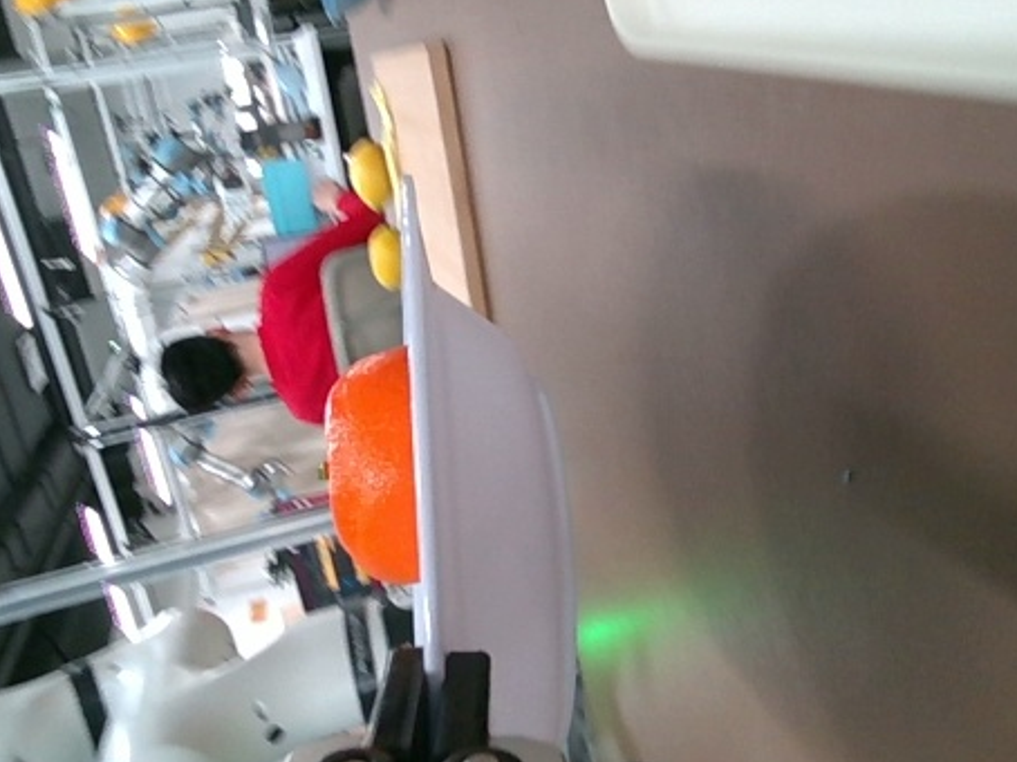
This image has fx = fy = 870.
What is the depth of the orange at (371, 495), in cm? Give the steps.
Actual span: about 5.9 cm
Edge pixels: (364, 359), (376, 578)
Span in the image = sqrt((376 - 364)^2 + (578 - 359)^2) = 219 px
Depth = focal length * actual span / span in the image = 870 * 5.9 / 219 = 23.4 cm
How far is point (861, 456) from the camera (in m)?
0.271
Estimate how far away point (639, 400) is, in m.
0.450
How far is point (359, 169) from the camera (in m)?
1.089
